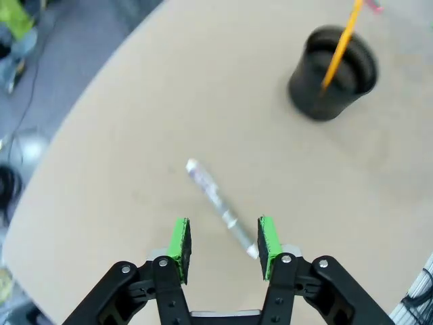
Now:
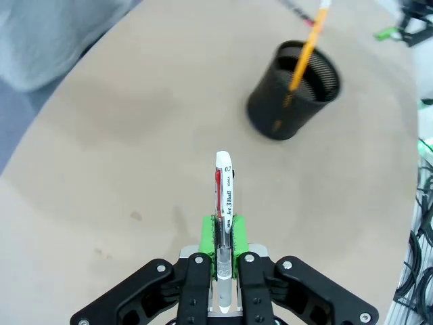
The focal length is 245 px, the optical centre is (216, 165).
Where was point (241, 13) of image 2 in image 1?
out of view
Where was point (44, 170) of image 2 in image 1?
[98, 123]
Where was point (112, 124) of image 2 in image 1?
[160, 87]
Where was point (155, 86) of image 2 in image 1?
[203, 55]
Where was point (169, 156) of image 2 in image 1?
[207, 122]
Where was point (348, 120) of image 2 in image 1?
[397, 113]
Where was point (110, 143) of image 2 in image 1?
[157, 104]
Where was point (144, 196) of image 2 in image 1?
[179, 155]
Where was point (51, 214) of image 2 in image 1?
[100, 161]
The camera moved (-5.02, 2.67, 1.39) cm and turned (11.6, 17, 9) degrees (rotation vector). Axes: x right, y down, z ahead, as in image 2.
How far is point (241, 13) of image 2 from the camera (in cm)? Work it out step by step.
Match in image 1: out of view, so can't triangulate
Depth by eye ≈ 35.7 cm
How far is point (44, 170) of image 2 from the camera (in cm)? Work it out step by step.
Match in image 1: (98, 123)
Lens distortion: too large to triangulate
Depth by eye ≈ 24.3 cm
